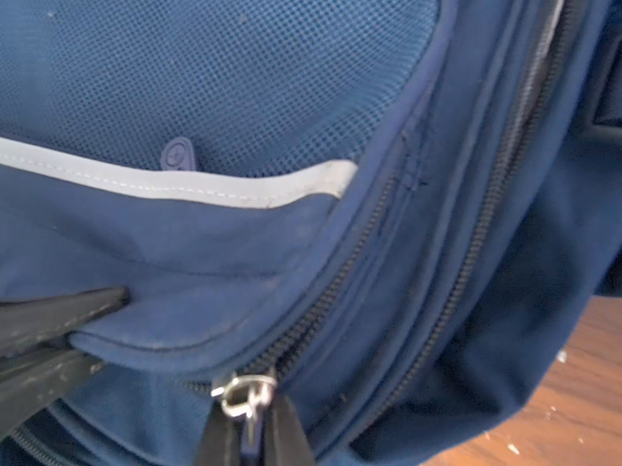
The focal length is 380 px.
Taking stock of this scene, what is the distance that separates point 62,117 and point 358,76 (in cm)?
11.6

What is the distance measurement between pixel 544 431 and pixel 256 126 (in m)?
0.178

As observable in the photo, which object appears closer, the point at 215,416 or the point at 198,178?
the point at 215,416

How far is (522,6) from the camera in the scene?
0.129 meters

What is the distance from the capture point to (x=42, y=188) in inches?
5.16

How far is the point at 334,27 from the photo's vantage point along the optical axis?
0.384ft

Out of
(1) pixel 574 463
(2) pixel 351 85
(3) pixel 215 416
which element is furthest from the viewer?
(1) pixel 574 463

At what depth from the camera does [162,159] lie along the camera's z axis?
0.403 ft

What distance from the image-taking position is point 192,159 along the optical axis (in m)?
0.121

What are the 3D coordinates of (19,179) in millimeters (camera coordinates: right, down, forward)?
(-119, -20, 133)

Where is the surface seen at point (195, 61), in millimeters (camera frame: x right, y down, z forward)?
(-40, -56, 125)

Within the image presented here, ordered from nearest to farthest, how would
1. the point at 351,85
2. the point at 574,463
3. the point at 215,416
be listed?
the point at 215,416, the point at 351,85, the point at 574,463

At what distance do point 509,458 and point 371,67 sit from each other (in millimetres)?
174

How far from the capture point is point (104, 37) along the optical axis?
0.131m

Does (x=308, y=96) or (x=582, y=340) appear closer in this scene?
(x=308, y=96)

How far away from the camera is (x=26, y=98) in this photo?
0.138 metres

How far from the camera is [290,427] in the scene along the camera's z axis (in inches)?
3.28

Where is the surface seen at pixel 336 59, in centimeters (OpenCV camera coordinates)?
(0.7, -4.9, 11.6)

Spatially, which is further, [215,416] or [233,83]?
[233,83]

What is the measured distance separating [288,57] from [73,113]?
0.088 metres

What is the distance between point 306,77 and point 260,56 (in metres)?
0.018

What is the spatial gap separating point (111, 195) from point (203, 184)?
0.121ft

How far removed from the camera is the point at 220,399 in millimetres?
95
